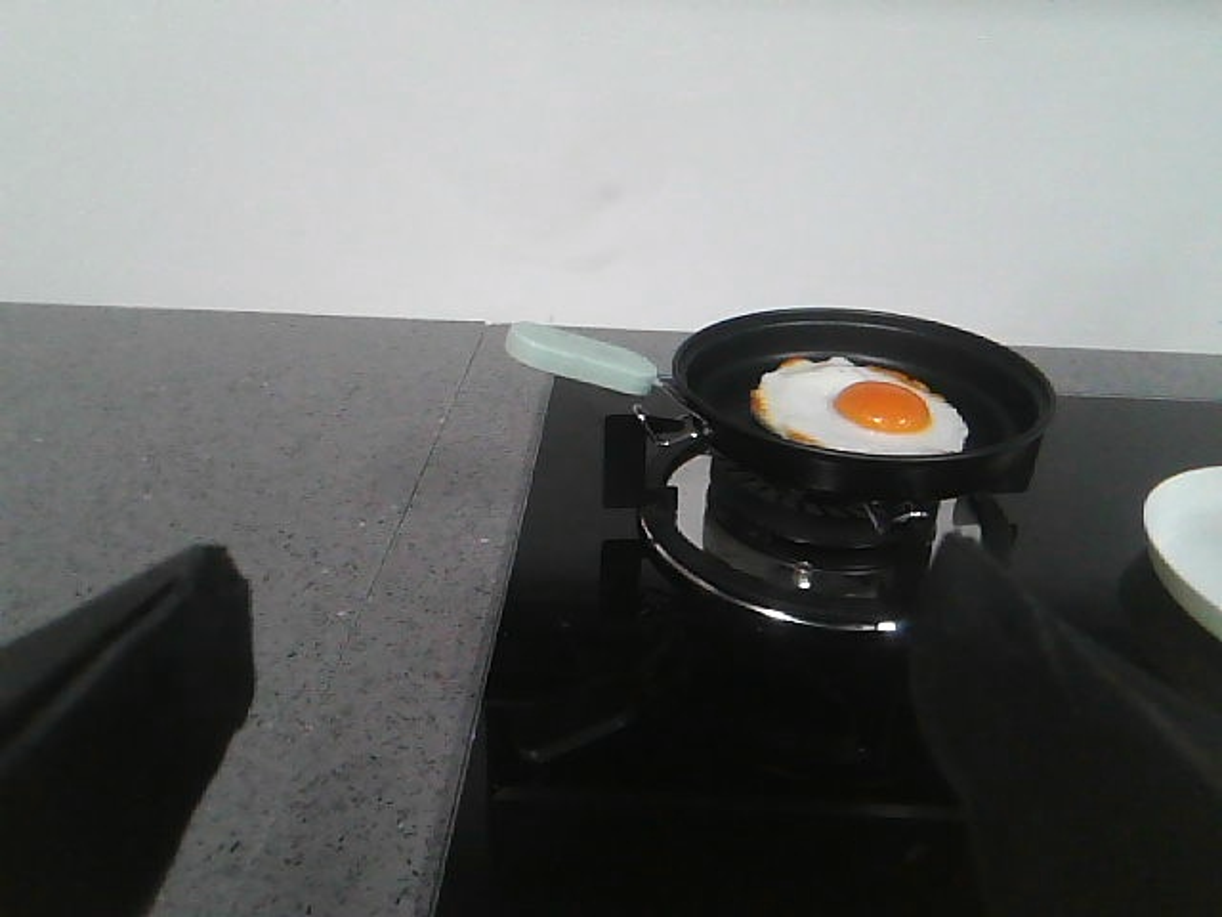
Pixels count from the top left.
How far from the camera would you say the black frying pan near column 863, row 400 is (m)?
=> 0.425
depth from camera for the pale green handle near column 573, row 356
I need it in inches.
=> 14.7
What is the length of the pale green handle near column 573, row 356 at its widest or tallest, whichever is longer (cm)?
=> 6.5
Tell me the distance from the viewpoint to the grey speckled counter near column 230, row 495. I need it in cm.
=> 48.8
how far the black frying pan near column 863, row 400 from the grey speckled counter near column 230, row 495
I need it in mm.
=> 322
